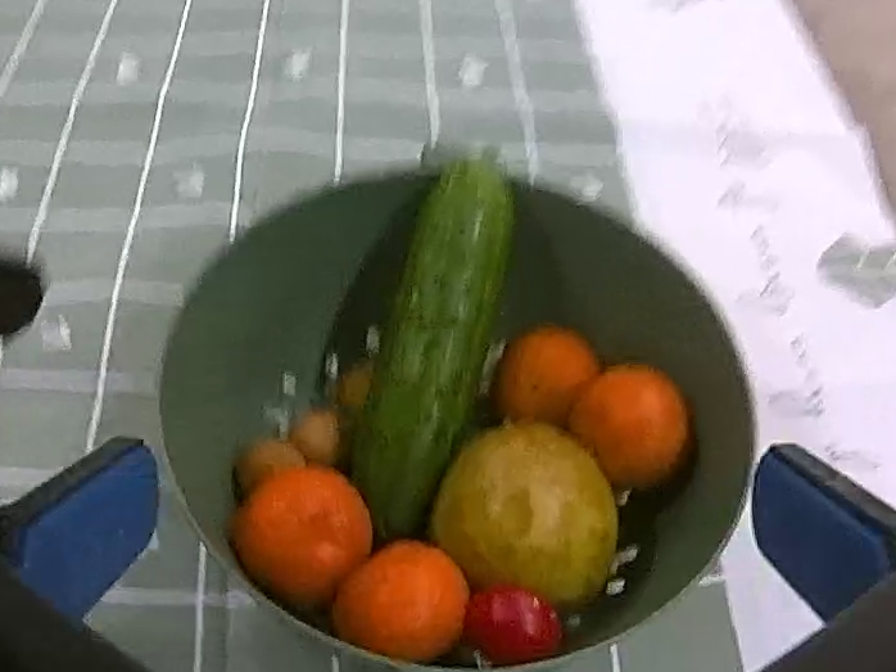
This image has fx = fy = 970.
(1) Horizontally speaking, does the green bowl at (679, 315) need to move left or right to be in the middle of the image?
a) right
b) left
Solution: b) left
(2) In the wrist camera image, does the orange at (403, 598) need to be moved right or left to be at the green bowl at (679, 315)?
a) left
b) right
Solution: b) right
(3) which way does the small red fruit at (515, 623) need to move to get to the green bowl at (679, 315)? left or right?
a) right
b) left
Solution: a) right
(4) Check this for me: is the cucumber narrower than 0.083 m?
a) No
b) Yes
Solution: b) Yes
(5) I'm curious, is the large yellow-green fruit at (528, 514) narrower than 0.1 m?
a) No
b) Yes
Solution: b) Yes
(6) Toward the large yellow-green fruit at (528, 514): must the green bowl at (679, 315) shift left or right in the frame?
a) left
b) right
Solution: a) left
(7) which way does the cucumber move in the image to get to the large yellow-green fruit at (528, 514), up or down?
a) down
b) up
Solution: a) down
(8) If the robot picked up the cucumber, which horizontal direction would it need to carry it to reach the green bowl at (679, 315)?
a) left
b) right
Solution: b) right
